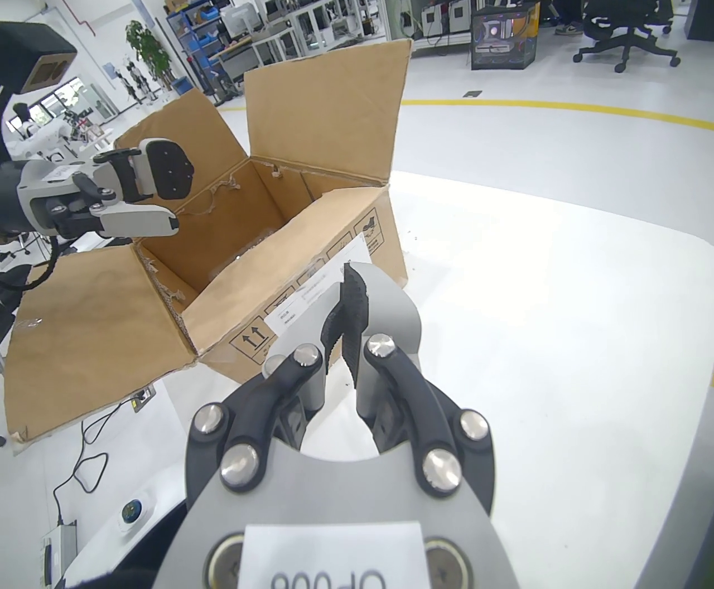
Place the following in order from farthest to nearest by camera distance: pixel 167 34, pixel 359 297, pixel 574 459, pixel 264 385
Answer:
1. pixel 167 34
2. pixel 574 459
3. pixel 359 297
4. pixel 264 385

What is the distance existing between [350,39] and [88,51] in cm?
485.9

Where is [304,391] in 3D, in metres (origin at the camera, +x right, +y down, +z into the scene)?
(-0.012, 0.032, 0.082)

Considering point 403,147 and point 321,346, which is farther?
point 403,147

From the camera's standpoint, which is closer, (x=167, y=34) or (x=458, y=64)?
(x=458, y=64)

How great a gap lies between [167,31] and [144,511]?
7092 millimetres

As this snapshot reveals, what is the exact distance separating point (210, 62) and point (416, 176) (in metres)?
6.170

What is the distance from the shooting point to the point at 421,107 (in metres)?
2.097

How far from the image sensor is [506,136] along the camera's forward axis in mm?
1516

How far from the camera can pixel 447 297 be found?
35.4cm

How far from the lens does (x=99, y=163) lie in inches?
8.68

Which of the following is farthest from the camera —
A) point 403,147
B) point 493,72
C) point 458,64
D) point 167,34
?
point 167,34

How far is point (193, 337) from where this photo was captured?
0.228m

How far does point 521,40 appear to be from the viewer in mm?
1883

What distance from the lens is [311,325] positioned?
101mm

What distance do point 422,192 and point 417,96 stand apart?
2.344m

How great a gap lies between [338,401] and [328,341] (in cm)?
24.7

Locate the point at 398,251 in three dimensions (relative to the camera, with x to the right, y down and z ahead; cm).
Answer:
(6.5, -4.4, 32.2)

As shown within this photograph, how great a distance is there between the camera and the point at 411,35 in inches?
109.47

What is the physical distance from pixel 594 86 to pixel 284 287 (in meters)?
2.537

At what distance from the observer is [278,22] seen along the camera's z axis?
4151mm

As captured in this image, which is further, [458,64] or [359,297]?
[458,64]

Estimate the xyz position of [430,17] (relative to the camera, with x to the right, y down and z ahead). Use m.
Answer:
(0.908, -2.774, 2.509)
